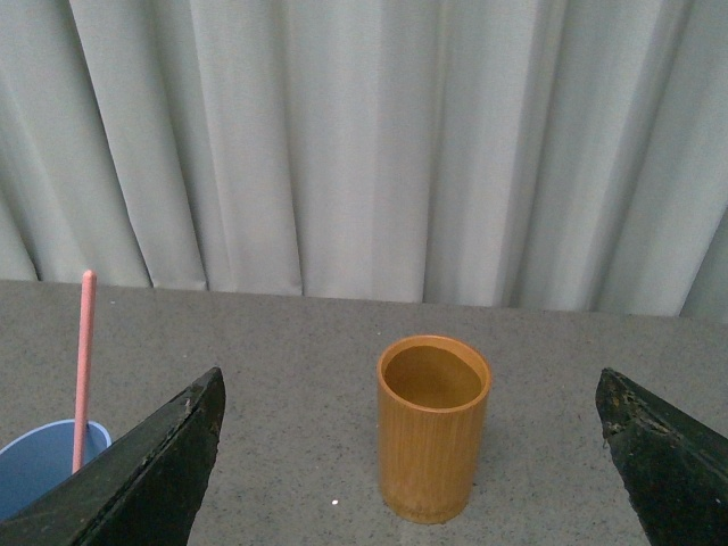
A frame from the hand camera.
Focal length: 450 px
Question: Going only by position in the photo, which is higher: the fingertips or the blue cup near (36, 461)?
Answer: the fingertips

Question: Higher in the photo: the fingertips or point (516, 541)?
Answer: the fingertips

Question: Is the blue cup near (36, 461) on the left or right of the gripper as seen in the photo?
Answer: left

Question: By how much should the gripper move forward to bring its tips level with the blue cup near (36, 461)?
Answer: 0.126 meters

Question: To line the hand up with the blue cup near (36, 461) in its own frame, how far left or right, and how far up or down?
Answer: 0.232 meters to the left, then 0.192 meters down

